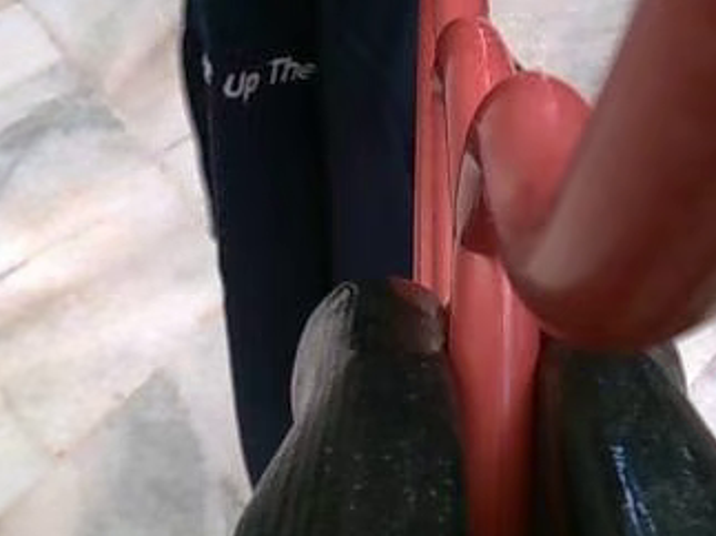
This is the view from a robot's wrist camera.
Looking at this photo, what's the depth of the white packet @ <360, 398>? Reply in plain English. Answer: I can't tell, because I don't see any white packet.
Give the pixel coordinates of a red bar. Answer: <497, 373>
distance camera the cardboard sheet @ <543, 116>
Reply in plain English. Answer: I'd need a view that shows the cardboard sheet, and this one doesn't.
